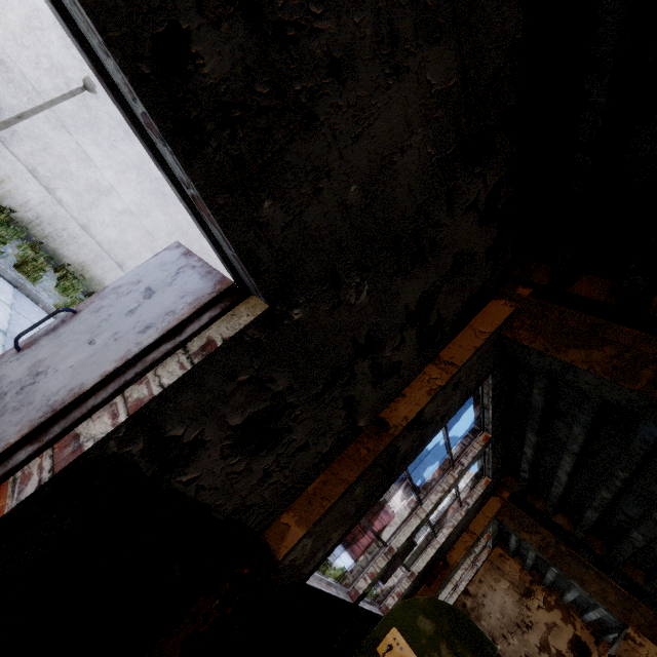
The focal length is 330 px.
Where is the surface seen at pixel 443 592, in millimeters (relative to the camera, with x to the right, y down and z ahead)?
(3161, 7236, 8992)

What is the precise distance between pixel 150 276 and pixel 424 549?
264 inches

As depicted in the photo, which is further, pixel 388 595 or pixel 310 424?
pixel 388 595

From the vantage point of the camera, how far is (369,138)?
5.57ft

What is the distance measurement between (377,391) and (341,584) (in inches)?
133

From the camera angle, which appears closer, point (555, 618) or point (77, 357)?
point (77, 357)

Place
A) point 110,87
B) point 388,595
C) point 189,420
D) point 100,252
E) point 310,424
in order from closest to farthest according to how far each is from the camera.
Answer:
point 110,87 → point 189,420 → point 310,424 → point 388,595 → point 100,252

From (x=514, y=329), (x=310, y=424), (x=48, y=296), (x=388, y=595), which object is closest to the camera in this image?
(x=310, y=424)

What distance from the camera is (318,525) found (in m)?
2.51

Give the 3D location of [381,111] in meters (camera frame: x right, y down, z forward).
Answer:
(0.27, -1.11, 1.68)

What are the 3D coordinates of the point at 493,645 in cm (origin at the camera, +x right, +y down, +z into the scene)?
(186, 358, 371)

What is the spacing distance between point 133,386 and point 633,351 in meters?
3.48

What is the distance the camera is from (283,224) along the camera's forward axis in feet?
5.24

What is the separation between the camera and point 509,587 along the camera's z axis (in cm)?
1038

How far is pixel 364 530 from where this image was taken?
59.1ft

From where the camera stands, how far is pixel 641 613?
5.52 m

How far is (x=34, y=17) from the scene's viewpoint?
7.13m

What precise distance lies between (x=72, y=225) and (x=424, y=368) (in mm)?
10254

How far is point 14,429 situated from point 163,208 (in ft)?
32.8

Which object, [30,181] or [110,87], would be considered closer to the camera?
[110,87]

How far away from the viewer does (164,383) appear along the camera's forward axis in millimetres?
1584

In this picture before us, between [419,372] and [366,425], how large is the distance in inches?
27.2

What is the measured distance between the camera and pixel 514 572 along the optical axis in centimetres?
1059
